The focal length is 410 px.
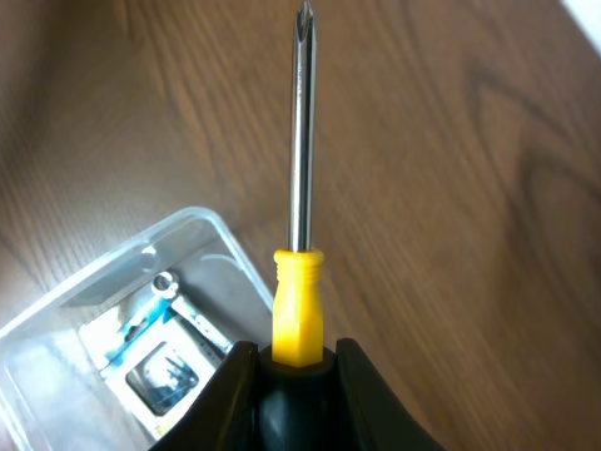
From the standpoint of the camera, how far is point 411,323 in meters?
0.350

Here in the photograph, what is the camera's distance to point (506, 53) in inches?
14.36

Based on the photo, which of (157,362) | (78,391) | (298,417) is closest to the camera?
(298,417)

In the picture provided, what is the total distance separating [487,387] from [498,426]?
0.108ft

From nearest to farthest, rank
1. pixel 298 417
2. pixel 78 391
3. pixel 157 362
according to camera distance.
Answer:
pixel 298 417
pixel 157 362
pixel 78 391

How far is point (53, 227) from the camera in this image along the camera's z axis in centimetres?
35.6

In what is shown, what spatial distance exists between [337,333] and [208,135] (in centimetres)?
20.7

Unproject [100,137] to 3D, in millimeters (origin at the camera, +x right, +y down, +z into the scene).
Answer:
(-181, -80, 362)

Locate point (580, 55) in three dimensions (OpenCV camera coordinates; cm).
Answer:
(24.8, -15.1, 36.4)

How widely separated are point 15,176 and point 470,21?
0.435 m

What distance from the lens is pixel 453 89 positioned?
1.191 feet

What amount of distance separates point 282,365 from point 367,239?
0.278 m

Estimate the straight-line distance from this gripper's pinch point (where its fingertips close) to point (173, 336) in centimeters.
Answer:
25.7

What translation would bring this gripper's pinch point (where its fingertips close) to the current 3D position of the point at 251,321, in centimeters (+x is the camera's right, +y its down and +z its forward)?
(-3.9, 4.8, 25.4)

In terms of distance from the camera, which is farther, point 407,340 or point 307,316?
point 407,340

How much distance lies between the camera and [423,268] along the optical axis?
35.3cm

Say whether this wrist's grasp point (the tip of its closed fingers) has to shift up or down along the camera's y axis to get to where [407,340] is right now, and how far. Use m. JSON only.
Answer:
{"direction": "down", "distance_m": 0.063}

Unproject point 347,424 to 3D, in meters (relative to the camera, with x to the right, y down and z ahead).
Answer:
(0.008, 0.033, 0.068)

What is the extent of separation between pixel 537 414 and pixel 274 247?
0.261 meters

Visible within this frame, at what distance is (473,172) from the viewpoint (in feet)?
1.175

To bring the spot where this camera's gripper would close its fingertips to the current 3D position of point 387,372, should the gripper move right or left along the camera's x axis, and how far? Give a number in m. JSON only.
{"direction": "right", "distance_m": 0.077}

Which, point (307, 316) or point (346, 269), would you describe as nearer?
point (307, 316)

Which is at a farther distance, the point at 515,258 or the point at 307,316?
the point at 515,258

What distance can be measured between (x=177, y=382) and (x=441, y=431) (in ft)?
0.733

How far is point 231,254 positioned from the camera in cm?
35.2

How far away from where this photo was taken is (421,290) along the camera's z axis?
1.154 ft

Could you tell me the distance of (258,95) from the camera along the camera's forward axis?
1.193 ft
